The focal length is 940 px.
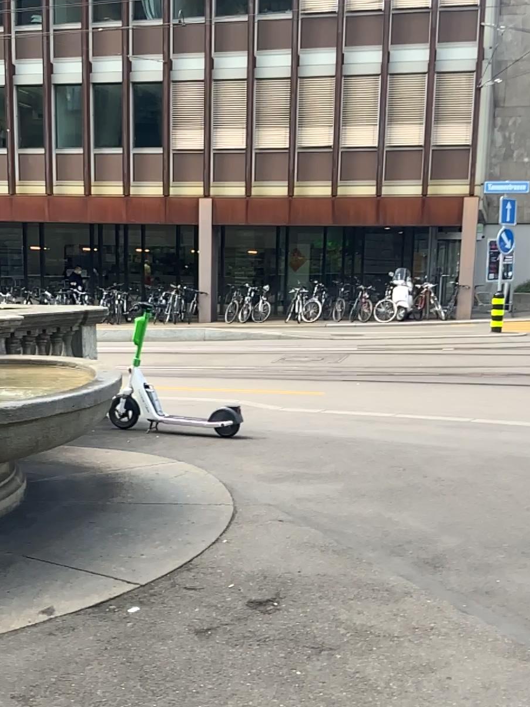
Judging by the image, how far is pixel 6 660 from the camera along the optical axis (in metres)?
3.36

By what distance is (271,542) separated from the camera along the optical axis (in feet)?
15.9

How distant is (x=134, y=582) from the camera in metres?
4.20

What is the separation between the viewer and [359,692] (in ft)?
10.4

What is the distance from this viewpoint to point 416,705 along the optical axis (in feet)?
10.1

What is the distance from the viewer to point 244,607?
3932mm

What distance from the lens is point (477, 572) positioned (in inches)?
174

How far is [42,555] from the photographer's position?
4.56 meters
